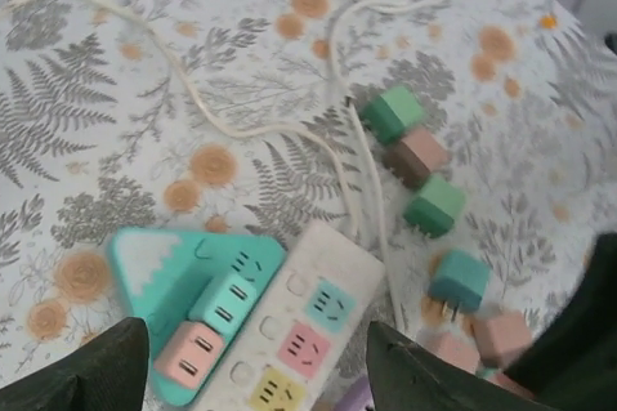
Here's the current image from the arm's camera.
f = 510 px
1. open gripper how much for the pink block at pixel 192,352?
3.3 cm
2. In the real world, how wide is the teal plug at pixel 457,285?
4.6 cm
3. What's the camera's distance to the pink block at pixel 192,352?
32.5 cm
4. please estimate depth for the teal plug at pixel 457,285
44.3 cm
